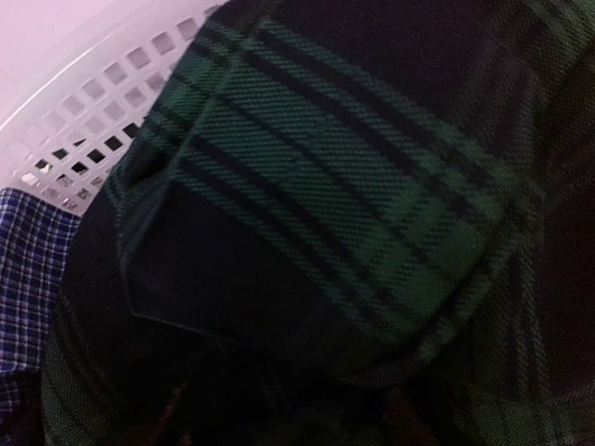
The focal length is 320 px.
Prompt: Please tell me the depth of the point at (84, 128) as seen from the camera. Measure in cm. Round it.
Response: The depth is 11 centimetres.

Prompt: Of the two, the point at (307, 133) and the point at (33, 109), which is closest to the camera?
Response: That would be the point at (307, 133).

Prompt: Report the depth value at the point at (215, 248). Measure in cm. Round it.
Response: About 7 centimetres.

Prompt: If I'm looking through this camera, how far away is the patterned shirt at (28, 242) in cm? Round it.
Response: Roughly 10 centimetres.

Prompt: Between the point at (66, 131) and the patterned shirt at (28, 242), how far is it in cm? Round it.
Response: Straight line: 5 centimetres.

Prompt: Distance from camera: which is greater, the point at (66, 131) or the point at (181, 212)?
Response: The point at (66, 131), it's more distant.

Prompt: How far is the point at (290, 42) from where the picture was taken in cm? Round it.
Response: About 6 centimetres from the camera.

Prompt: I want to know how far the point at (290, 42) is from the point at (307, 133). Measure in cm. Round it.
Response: Close to 2 centimetres.

